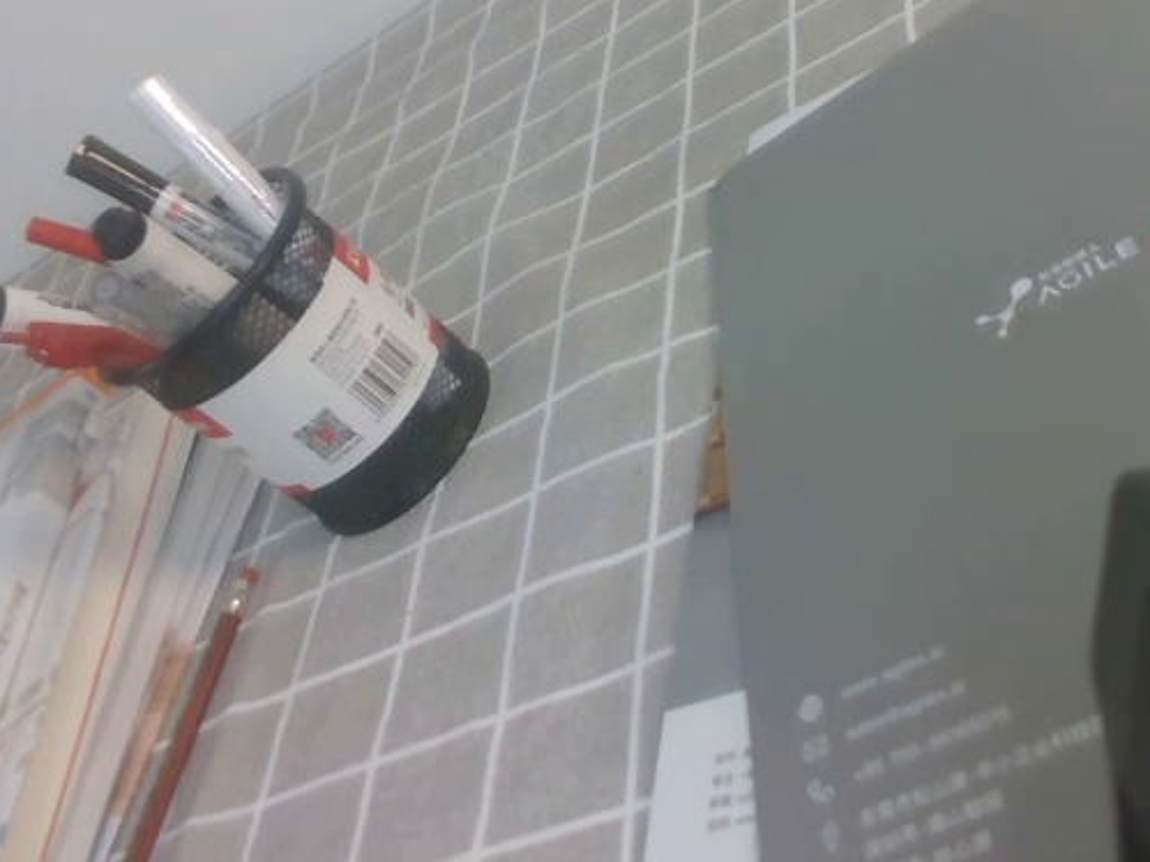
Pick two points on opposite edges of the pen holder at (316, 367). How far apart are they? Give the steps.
Physical size ≈ 7.3 cm
Opposite edges: (252, 462), (388, 279)
Size in pixels = √((388 - 252)² + (462 - 279)²) = 228 px
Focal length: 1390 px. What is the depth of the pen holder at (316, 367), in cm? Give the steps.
Distance = focal length × physical size / size in pixels = 1390 × 7.3 / 228 = 44.5 cm
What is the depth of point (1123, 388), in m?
0.305
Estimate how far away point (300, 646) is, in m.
0.454
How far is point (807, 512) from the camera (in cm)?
34.6
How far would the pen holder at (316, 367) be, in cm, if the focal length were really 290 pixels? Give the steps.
Distance = focal length × physical size / size in pixels = 290 × 7.3 / 228 = 9.3 cm
